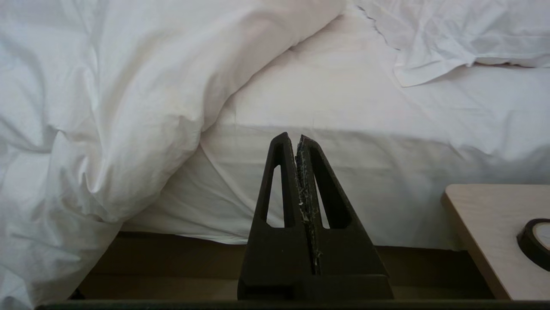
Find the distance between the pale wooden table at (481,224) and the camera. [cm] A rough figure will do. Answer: around 32 cm
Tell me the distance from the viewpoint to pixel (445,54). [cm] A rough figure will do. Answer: around 41 cm
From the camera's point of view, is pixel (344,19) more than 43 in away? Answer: no
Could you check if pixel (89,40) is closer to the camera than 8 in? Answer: no
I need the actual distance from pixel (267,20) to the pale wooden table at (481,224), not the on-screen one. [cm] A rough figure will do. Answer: around 39 cm
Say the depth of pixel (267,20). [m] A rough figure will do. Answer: around 0.41 m
